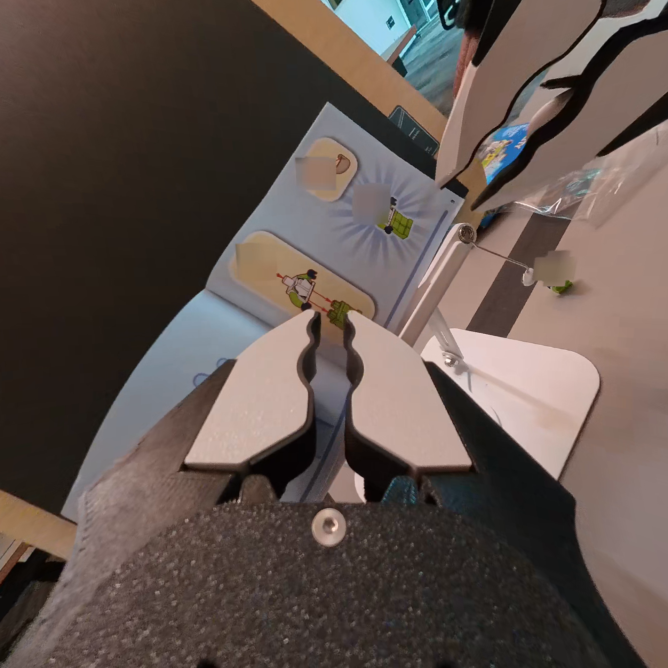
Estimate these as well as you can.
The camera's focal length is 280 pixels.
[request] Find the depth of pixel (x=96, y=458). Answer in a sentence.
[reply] The z-distance from the camera to pixel (x=96, y=458) is 13.9 centimetres.
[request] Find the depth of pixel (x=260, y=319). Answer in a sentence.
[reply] The z-distance from the camera to pixel (x=260, y=319) is 15.7 centimetres.
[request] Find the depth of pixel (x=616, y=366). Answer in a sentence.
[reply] The z-distance from the camera to pixel (x=616, y=366) is 22.8 centimetres.
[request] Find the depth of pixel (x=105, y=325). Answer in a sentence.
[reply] The z-distance from the camera to pixel (x=105, y=325) is 14.1 centimetres.
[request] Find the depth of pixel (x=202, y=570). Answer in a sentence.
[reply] The z-distance from the camera to pixel (x=202, y=570) is 4.3 centimetres.
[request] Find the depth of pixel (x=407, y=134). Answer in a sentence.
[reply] The z-distance from the camera to pixel (x=407, y=134) is 18.4 centimetres.
